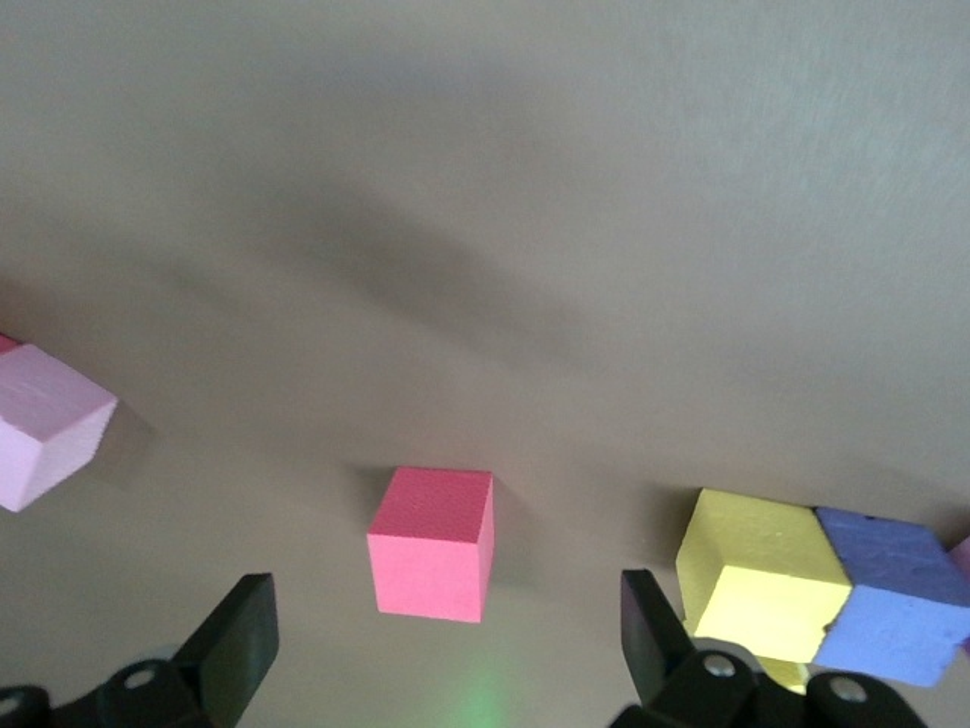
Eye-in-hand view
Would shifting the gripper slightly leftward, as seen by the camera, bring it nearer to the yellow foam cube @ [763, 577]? no
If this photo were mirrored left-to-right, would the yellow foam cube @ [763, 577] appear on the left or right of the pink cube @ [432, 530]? left
